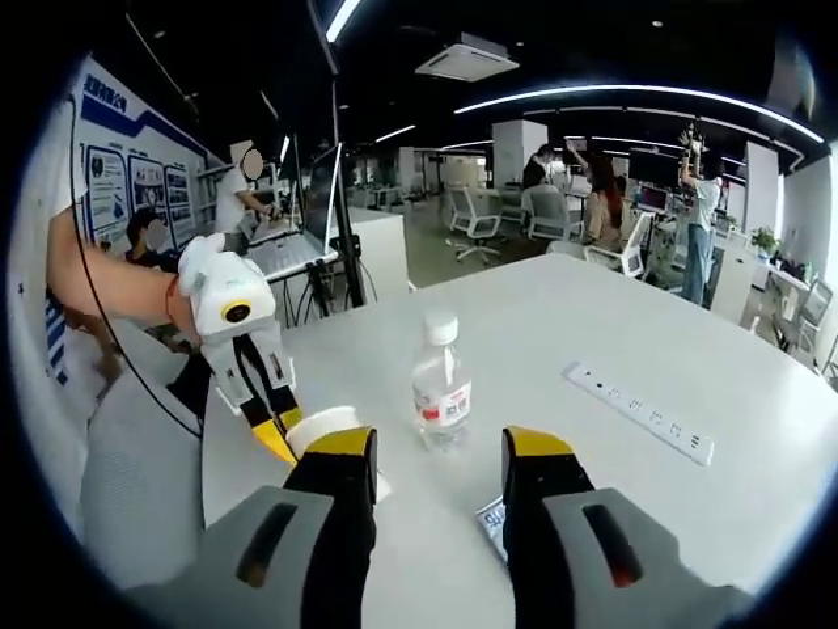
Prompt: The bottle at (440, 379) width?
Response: 56 mm

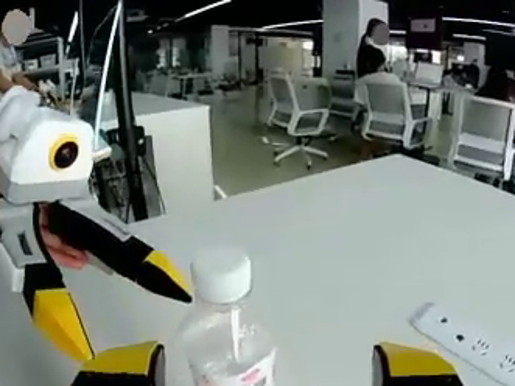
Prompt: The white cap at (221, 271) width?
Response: 30 mm

